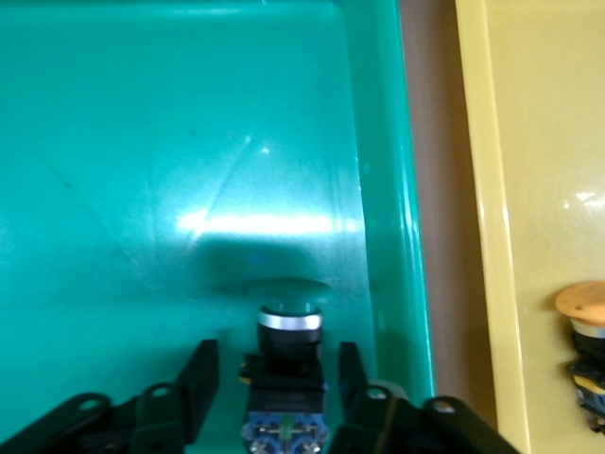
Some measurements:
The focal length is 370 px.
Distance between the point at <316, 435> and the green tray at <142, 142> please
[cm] 16.1 centimetres
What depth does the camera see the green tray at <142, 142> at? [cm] 18.3 centimetres
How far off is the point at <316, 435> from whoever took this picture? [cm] 15.8 centimetres
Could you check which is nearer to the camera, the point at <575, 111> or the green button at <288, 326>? the green button at <288, 326>
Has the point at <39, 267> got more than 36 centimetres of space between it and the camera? no
